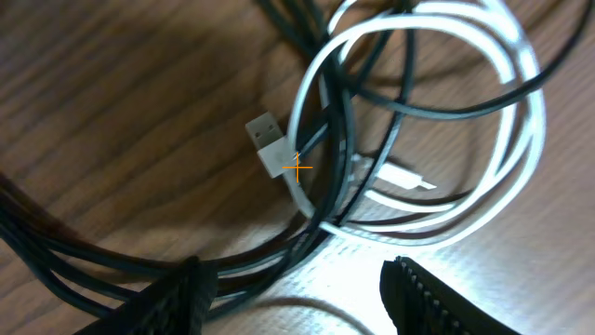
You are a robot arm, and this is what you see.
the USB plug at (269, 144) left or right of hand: left
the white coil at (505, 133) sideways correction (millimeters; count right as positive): 99
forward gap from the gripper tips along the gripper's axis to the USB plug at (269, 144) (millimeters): 53
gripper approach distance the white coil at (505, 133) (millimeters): 65
